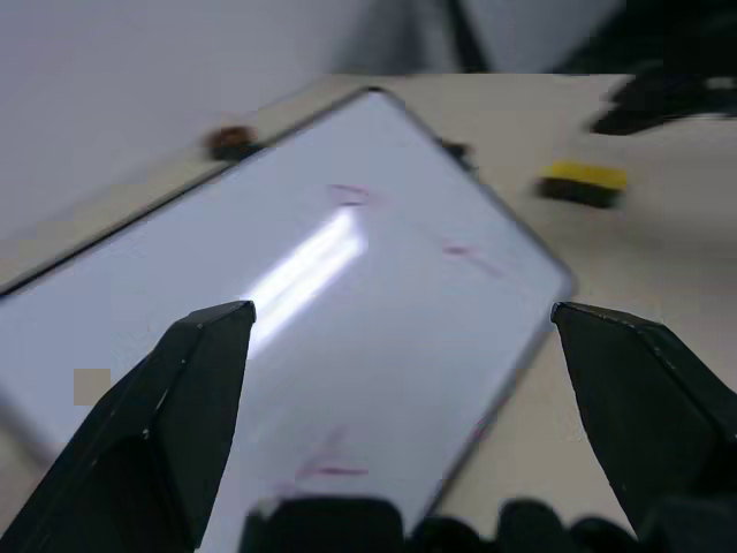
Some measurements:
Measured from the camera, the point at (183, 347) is 7.1 centimetres away.
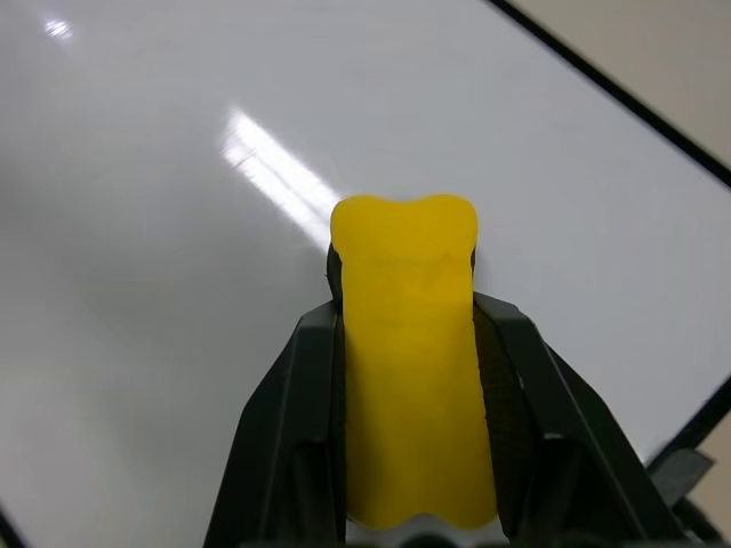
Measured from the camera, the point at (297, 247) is 12.4 centimetres away.
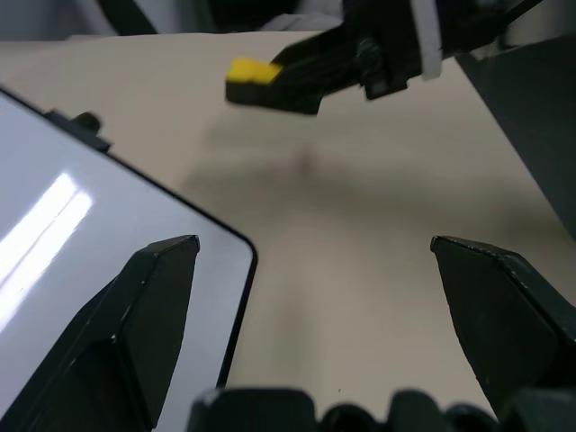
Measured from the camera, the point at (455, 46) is 18.5 centimetres away.
